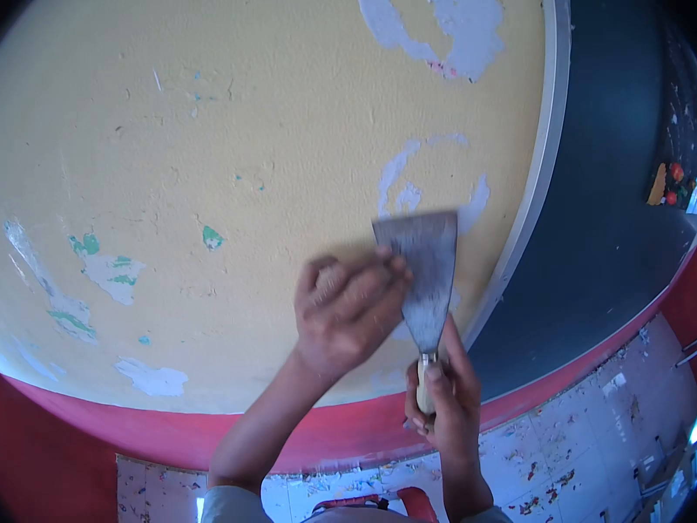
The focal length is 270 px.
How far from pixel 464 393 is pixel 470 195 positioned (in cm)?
17.5

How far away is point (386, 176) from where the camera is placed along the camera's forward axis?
18.8 cm

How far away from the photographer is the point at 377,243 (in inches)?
8.35

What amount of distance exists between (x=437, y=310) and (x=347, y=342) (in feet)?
0.299

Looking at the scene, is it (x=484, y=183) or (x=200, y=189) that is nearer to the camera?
(x=200, y=189)

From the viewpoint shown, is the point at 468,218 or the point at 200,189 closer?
the point at 200,189

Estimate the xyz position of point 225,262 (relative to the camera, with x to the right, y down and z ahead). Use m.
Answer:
(-0.103, 0.000, 0.209)

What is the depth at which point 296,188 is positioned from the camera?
0.183 meters

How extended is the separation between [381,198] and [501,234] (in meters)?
0.137

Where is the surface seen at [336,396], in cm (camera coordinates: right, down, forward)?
(-2.0, 23.3, 42.6)

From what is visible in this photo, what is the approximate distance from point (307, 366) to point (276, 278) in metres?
0.083

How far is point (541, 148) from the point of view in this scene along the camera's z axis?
0.508ft

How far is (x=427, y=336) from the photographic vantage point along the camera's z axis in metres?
0.222

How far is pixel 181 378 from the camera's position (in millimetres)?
324

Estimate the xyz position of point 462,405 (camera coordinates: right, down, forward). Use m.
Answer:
(0.102, 0.126, 0.197)

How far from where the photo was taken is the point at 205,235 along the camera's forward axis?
19.0 cm

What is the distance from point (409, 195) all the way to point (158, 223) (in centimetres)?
20.0

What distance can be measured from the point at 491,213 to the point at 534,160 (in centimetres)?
7.0

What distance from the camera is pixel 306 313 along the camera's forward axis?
0.184 metres

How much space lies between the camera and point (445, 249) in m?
0.214
